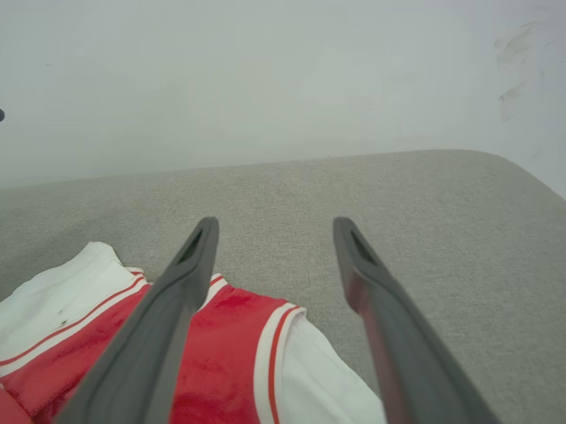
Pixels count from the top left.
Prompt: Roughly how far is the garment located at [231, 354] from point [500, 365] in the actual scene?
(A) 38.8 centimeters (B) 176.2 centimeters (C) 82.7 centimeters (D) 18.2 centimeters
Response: D

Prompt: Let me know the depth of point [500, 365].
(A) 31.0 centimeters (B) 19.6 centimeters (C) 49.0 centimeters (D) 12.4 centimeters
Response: B

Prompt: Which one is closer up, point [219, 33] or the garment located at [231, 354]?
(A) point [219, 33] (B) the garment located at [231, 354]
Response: B

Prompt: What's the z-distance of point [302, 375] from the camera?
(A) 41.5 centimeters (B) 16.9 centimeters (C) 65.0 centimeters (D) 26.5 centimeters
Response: B

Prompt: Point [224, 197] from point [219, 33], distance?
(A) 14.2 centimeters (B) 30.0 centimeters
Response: B

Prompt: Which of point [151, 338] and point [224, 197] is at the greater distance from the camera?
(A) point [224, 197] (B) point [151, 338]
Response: A

